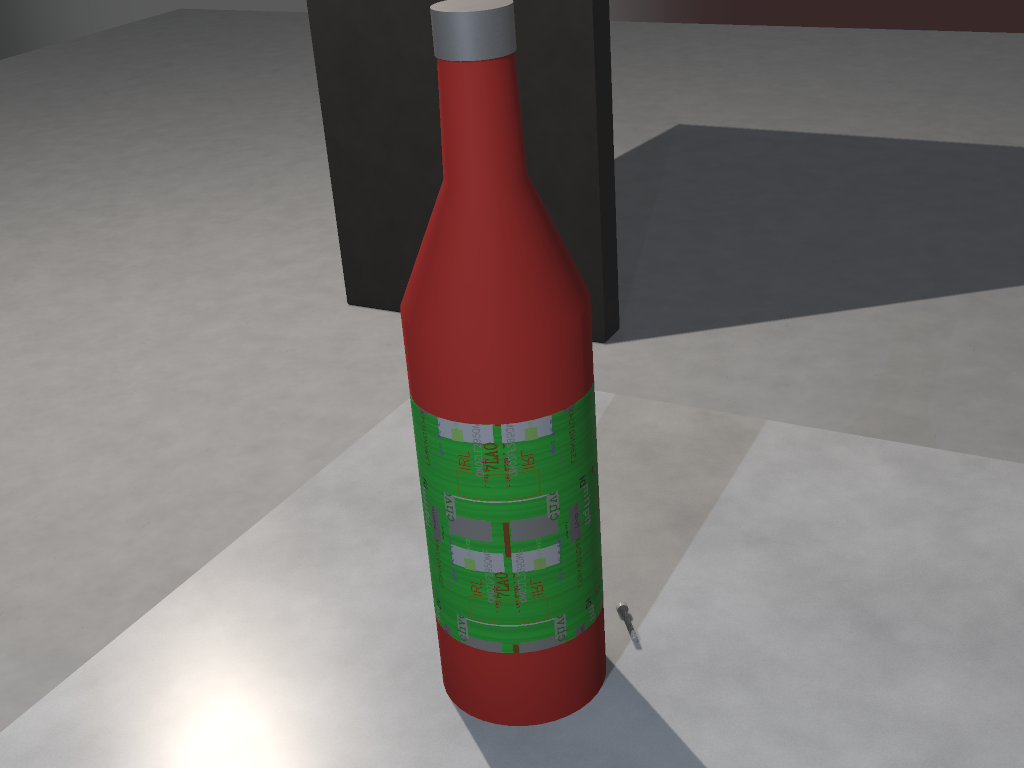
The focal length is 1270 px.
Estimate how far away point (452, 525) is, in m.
0.517
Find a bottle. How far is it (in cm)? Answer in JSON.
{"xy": [503, 403], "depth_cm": 48.4}
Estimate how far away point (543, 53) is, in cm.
213.9
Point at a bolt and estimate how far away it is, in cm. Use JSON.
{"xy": [623, 612], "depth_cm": 61.6}
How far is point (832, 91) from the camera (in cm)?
385.7
